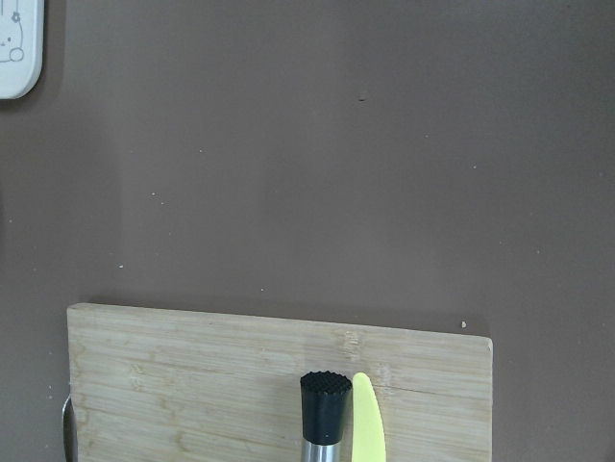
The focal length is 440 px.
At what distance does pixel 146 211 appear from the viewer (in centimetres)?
36.3

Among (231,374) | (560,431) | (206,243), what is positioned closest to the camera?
(560,431)

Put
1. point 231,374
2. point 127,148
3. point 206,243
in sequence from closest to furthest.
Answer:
point 231,374, point 206,243, point 127,148

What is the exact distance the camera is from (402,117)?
0.947 ft

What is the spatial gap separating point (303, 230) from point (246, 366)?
0.10 meters

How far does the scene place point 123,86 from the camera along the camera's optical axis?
14.44 inches

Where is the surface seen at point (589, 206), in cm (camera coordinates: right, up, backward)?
(16.0, 1.3, -25.3)

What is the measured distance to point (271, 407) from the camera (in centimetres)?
30.9

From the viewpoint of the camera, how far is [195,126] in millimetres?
344

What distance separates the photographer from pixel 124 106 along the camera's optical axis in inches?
14.45

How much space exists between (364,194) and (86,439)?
30.9cm

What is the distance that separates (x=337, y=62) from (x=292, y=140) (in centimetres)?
6.1

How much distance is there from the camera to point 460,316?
0.28m

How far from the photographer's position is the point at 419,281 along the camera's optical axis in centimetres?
28.8

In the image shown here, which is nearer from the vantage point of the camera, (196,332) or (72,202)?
(196,332)

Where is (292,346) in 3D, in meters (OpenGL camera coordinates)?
(-0.011, -0.079, -0.303)

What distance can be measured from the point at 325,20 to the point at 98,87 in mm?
204

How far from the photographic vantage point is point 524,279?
267 mm

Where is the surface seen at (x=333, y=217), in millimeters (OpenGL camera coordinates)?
(17, 9, -307)

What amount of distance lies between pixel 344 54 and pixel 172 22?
5.74 inches

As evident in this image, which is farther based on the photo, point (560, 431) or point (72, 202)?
point (72, 202)

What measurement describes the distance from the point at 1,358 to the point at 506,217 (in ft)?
1.54

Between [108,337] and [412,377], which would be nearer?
[412,377]
